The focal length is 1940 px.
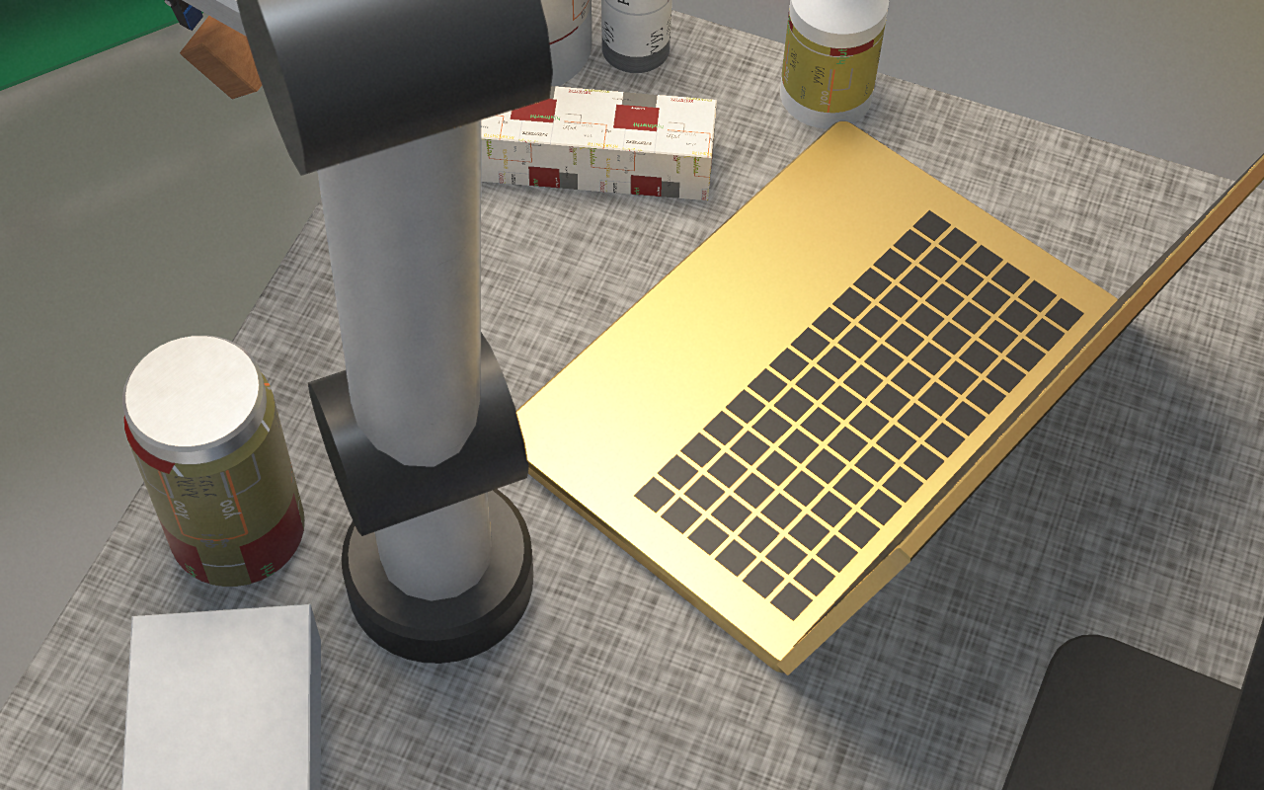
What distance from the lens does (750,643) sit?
39.32 inches

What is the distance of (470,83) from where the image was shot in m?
0.592

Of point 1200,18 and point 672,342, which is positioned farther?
point 1200,18

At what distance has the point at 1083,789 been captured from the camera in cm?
95.8

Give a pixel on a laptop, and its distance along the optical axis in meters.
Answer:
(824, 388), 1.081 meters

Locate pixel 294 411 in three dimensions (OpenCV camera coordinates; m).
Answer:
(-0.188, 0.009, 1.083)

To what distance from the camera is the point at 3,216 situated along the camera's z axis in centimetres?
213.2

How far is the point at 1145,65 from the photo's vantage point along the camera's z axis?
2.275 metres

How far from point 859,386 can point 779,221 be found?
12.3 centimetres

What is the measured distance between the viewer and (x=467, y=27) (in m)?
0.582

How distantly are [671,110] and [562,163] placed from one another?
0.072 meters

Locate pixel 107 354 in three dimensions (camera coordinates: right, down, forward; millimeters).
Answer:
(-551, -43, 2036)

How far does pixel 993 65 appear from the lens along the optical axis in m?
2.271

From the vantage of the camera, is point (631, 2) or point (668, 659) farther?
point (631, 2)

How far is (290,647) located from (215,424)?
4.81 inches

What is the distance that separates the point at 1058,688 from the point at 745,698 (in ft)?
0.522

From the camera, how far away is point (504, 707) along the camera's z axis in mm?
988

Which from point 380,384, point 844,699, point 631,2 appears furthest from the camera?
point 631,2
